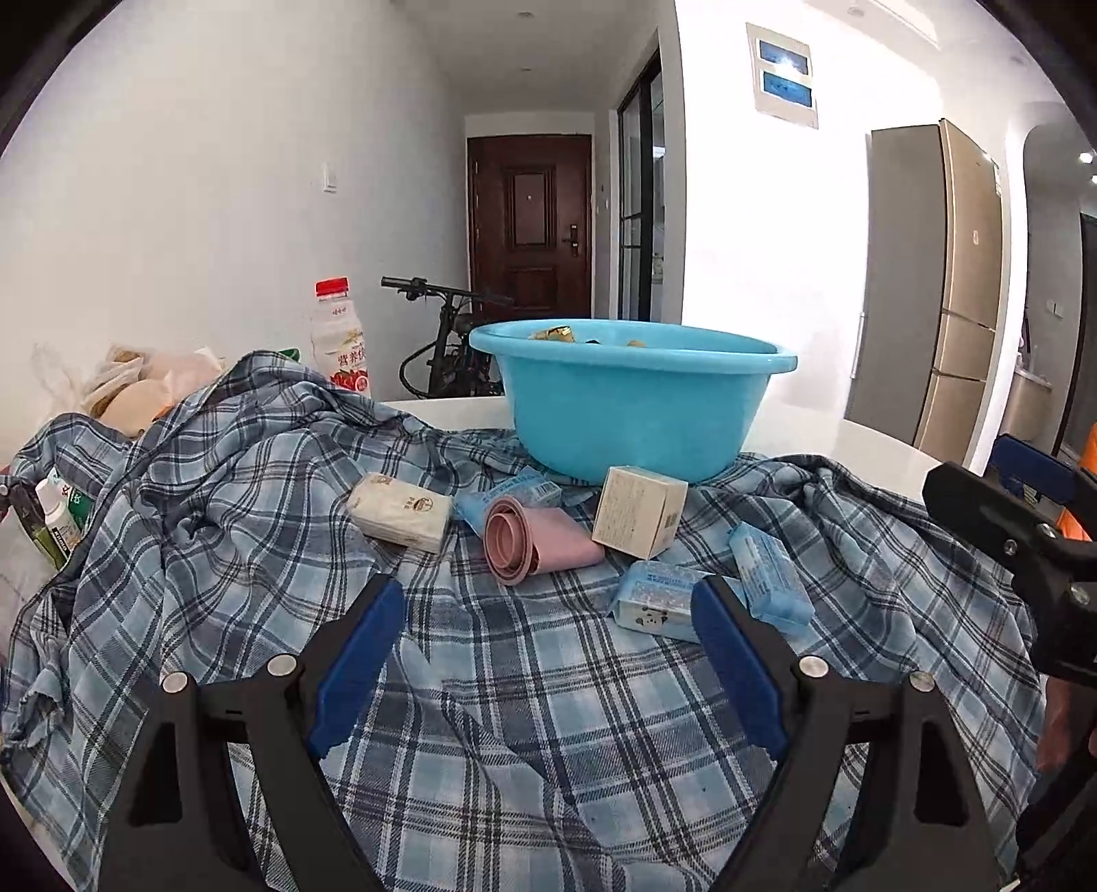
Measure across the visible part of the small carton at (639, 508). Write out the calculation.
Actual span ~ 5.5 cm
Edge pixels: (627, 554), (650, 472)
Span in pixels = sqrt((650 - 627)**2 + (554 - 472)**2) = 85 px
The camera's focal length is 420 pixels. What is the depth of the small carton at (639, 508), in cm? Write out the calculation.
Distance = focal length * actual span / span in pixels = 420 * 5.5 / 85 = 27.2 cm
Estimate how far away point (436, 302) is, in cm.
262.9
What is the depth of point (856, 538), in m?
0.250
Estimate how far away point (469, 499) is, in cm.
30.9
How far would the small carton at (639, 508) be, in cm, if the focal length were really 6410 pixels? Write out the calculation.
Distance = focal length * actual span / span in pixels = 6410 * 5.5 / 85 = 414.8 cm
